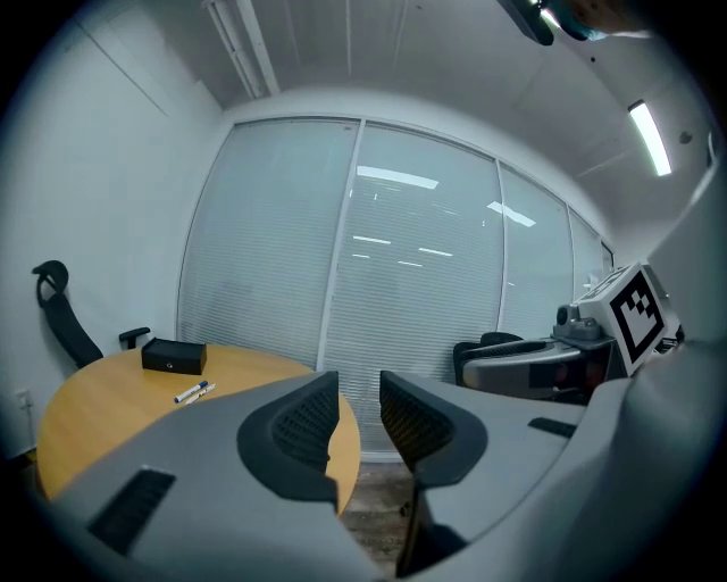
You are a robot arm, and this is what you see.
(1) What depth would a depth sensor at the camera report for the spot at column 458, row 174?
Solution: 43.0 inches
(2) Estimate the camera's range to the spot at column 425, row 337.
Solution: 41.1 inches
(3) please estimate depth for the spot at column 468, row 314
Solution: 42.2 inches
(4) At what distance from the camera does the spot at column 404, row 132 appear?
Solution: 42.2 inches
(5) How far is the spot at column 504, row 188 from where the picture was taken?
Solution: 44.2 inches
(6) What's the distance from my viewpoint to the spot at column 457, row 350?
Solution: 39.9 inches
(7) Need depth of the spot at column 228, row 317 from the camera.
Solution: 38.2 inches
